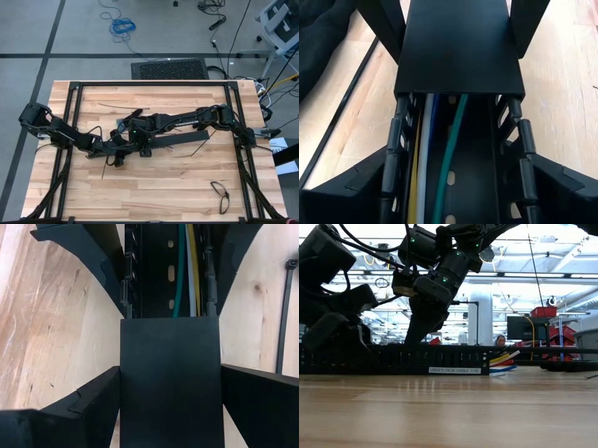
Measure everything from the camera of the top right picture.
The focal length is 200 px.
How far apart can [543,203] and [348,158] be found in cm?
10.2

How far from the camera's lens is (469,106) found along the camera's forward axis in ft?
0.39

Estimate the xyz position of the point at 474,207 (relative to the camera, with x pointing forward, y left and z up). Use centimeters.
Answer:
(9.6, -1.2, -4.5)

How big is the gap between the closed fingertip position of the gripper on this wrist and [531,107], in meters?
0.06

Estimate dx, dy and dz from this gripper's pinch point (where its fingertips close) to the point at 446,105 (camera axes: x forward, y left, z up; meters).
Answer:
(0.008, 0.004, 0.024)

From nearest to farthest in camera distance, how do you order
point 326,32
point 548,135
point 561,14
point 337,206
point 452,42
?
point 337,206, point 452,42, point 548,135, point 326,32, point 561,14

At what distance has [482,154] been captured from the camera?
4.22 inches

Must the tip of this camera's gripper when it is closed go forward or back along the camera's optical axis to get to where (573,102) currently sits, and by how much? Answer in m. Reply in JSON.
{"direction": "forward", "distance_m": 0.023}

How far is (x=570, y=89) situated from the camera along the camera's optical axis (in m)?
0.14

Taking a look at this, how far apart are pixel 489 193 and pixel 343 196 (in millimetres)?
72

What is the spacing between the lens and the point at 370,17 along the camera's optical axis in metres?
0.08

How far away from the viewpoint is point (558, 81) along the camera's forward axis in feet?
0.46

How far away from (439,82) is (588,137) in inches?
3.81

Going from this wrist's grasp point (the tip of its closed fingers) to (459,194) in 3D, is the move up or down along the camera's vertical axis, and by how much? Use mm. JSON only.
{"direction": "down", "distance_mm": 20}

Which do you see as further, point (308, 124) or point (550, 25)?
point (550, 25)

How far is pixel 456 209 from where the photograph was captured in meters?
0.10

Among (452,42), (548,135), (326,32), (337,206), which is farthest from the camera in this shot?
(326,32)

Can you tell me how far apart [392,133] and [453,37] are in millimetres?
52

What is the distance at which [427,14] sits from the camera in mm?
102

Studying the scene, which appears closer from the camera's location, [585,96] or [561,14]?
[585,96]

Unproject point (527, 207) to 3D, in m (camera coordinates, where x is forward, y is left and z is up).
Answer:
(0.071, -0.027, -0.033)

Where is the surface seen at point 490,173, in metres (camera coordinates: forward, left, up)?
(0.103, -0.021, -0.031)

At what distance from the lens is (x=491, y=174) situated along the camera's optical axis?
103 millimetres

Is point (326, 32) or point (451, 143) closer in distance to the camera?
point (451, 143)

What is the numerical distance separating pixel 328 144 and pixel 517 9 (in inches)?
4.99

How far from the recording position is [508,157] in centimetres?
9.6

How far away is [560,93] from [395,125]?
112mm
